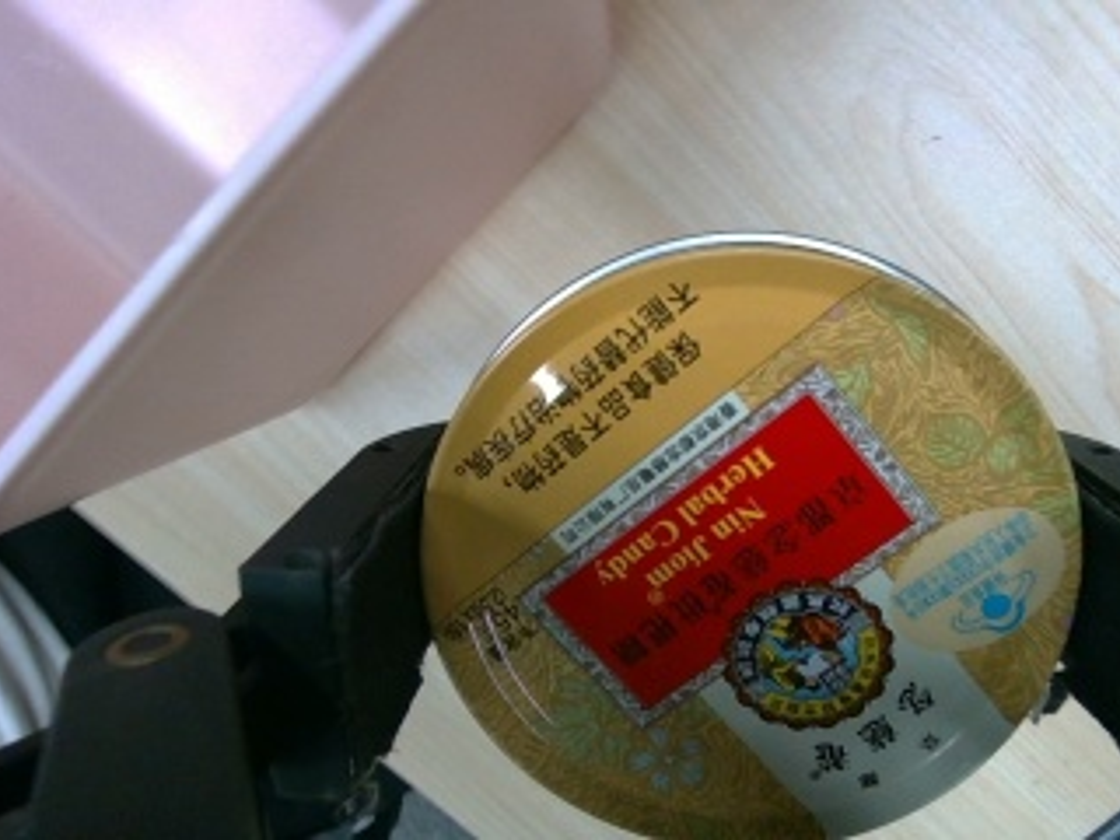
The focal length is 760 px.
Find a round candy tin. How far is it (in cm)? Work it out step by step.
Position in the image: (750, 509)
Endpoints: (425, 535), (1076, 535)
Span in the image = 1076 − 425 = 651 px
True span ≈ 6.0 cm
Distance = focal length × true span / span in the image = 760 × 6.0 / 651 = 7.0 cm
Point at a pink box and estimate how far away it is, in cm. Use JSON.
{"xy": [257, 201], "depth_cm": 9.2}
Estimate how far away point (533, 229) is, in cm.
21.2
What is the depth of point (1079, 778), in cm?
24.1
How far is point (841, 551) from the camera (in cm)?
6.9
